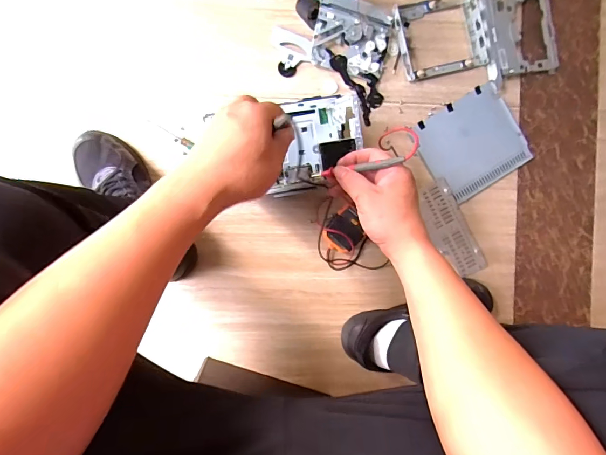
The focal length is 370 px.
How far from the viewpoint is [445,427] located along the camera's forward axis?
30.0cm

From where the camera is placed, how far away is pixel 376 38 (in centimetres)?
62.8

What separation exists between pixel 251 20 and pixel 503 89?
0.454 m

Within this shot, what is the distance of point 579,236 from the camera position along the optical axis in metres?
0.693

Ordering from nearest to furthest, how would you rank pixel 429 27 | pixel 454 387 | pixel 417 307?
pixel 454 387
pixel 417 307
pixel 429 27

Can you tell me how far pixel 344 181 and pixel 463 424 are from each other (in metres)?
0.244

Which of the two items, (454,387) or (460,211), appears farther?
(460,211)

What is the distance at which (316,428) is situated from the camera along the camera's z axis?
315 millimetres

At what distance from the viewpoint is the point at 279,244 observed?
2.122ft

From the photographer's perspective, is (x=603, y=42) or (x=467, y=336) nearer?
(x=467, y=336)

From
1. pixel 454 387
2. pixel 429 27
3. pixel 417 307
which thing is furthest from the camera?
pixel 429 27

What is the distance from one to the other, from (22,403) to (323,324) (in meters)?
0.513

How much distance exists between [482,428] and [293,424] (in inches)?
5.74

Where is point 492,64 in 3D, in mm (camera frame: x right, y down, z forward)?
(324, -279, 640)

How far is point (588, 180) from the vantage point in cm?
68.2

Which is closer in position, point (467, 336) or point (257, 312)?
point (467, 336)

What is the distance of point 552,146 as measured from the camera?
2.176ft

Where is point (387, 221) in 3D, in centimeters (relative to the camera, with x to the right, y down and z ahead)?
(8.5, -0.6, 37.5)

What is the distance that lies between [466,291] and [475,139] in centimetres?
41.1

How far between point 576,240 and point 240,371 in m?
0.654

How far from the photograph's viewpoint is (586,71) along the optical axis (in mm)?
671

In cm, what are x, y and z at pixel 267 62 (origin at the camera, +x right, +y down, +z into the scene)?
(-6.0, -28.1, 63.8)

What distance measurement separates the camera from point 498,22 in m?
0.637
